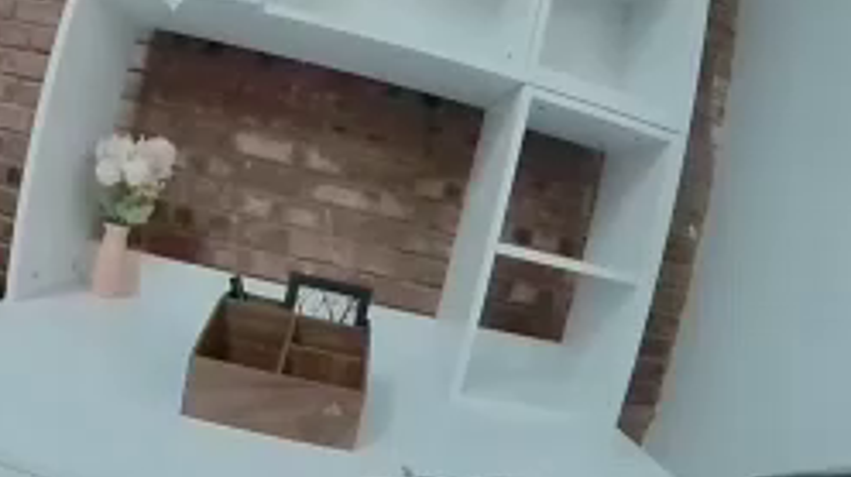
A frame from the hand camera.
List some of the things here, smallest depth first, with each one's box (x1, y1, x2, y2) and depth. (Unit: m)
1. brown wooden box: [182, 299, 371, 450]; 0.628 m
2. pink flower vase: [93, 223, 137, 299]; 0.836 m

